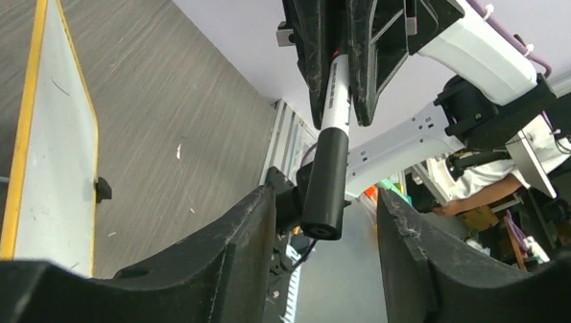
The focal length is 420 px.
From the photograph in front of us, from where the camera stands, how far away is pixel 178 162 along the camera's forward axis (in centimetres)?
60.8

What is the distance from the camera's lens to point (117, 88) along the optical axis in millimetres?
578

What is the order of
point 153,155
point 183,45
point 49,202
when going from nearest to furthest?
point 49,202 < point 153,155 < point 183,45

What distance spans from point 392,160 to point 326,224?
466 millimetres

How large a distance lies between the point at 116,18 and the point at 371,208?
0.728 meters

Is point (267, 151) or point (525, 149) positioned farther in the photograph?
point (525, 149)

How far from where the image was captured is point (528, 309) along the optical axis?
1.49 inches

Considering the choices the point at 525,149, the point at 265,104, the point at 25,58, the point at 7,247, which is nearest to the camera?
the point at 7,247

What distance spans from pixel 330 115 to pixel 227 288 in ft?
0.264

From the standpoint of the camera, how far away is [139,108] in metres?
0.593

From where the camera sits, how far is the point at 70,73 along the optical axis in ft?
1.210

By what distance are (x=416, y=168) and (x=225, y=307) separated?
156.1cm

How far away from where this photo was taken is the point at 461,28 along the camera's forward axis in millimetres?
354

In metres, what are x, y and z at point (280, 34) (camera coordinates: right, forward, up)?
(-0.002, 0.237, 0.073)

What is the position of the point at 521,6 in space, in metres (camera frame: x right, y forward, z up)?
(0.434, 0.704, 0.286)

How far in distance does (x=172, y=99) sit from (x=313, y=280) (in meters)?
0.386

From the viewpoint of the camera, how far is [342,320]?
0.750 m

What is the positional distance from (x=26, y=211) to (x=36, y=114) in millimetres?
64

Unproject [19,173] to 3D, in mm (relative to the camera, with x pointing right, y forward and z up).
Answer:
(-144, 242, -6)

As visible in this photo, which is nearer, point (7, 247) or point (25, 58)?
point (7, 247)

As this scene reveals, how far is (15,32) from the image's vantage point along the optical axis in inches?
19.51

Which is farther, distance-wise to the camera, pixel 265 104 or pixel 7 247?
pixel 265 104

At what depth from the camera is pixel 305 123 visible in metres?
0.976
